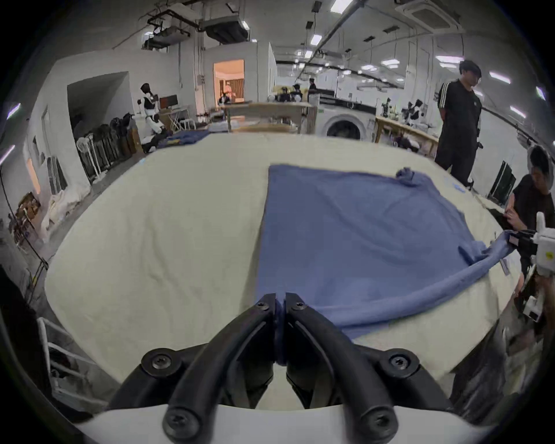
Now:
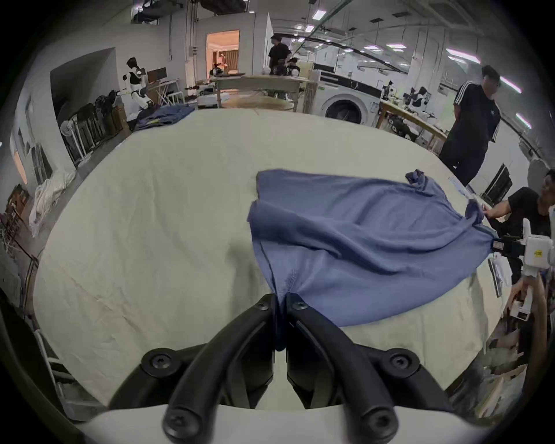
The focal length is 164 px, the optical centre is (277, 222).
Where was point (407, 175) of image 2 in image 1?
[397, 173]
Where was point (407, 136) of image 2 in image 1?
[408, 149]
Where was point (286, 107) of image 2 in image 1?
[290, 130]
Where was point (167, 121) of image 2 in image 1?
[187, 141]
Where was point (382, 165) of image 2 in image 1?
[375, 169]
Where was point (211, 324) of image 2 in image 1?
[226, 279]
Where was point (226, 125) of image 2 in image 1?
[238, 145]
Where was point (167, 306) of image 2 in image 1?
[189, 267]
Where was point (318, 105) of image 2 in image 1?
[319, 127]
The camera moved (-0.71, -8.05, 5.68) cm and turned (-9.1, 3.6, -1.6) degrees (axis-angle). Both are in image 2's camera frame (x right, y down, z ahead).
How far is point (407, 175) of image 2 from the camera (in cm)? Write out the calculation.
Match in image 1: (397, 173)
Lens distortion: too large to triangulate
Depth by eye: about 43.0 cm
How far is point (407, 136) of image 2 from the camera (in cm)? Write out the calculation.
Match in image 1: (408, 149)
Lens distortion: too large to triangulate
Depth by eye: about 287.6 cm
